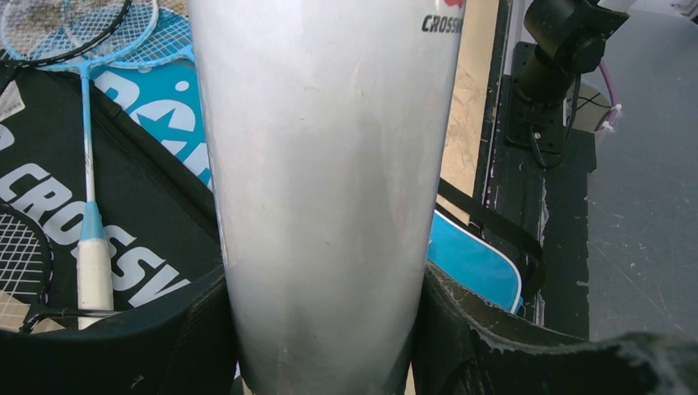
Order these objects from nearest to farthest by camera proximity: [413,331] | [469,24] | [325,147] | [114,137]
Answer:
[325,147]
[413,331]
[114,137]
[469,24]

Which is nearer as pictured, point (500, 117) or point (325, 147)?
point (325, 147)

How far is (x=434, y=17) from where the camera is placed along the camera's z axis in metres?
0.063

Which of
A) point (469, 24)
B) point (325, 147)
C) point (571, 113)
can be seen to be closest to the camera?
point (325, 147)

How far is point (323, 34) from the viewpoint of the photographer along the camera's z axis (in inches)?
2.29

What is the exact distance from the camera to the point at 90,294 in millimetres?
316

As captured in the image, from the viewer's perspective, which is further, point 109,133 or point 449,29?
point 109,133

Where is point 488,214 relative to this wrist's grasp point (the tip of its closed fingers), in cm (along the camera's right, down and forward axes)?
(15.8, -1.0, 24.7)

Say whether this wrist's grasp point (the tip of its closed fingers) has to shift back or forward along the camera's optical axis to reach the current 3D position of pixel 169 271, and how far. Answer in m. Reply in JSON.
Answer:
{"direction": "forward", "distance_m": 0.203}

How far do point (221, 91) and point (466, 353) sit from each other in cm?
7.4

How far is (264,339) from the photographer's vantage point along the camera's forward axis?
91mm

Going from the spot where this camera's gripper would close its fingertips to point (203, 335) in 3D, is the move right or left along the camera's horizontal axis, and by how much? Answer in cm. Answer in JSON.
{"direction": "left", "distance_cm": 3.1}

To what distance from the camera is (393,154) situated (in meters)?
0.070

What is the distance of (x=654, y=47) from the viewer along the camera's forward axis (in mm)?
537

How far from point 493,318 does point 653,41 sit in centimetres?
68.9

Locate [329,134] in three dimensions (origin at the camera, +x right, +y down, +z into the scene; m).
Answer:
(-0.005, -0.012, 0.065)

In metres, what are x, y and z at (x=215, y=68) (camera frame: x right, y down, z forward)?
(-0.027, -0.025, 0.067)

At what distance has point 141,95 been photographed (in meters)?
0.454

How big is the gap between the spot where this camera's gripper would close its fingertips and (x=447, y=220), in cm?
25.3

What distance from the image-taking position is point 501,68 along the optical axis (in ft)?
1.695

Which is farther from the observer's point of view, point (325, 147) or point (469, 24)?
point (469, 24)

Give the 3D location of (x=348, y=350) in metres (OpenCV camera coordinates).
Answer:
(-0.001, 0.038, 0.089)

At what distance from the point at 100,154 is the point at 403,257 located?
0.442 m

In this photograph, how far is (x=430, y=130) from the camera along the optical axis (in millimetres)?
74

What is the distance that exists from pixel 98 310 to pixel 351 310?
32.6 centimetres

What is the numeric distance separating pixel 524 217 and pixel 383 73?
1.254 ft

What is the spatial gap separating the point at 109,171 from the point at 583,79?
0.630 metres
